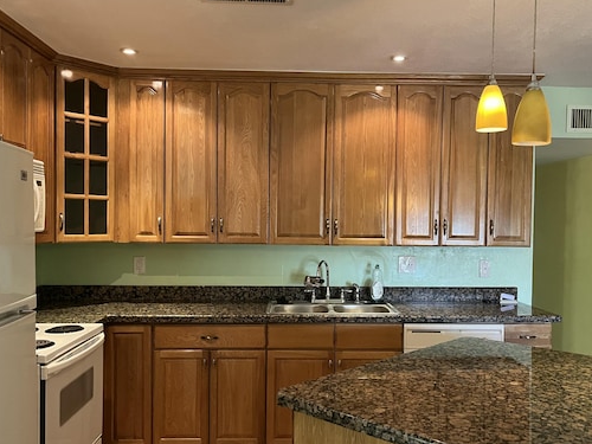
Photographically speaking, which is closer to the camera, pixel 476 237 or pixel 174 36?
pixel 174 36

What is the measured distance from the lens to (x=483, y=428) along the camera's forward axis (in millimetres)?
1266

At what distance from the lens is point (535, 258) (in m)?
5.50

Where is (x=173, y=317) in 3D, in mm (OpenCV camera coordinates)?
(-721, 566, 3008)

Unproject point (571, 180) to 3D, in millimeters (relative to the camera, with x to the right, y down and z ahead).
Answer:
(2687, -403, 5005)

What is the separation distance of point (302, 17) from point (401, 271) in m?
1.92

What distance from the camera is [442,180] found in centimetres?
337

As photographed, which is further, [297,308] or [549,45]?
[297,308]

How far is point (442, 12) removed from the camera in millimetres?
2375

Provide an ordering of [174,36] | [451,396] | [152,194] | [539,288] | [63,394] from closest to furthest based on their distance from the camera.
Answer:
1. [451,396]
2. [63,394]
3. [174,36]
4. [152,194]
5. [539,288]

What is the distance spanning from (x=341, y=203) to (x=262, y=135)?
68cm

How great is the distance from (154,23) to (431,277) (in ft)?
7.93

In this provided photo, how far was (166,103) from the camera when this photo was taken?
3.33 meters

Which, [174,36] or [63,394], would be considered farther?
[174,36]

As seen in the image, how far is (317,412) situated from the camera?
1.40m

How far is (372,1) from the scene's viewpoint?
2.27 metres

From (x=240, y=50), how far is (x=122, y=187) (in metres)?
1.17

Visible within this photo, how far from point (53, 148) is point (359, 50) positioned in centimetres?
186

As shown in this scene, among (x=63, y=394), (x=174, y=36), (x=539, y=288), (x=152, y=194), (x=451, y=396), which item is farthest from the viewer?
(x=539, y=288)

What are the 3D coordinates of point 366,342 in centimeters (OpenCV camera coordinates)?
(42, 72, 304)

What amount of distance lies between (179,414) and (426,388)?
1.95 metres

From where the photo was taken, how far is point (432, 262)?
3.64 m

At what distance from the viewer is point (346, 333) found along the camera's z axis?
119 inches
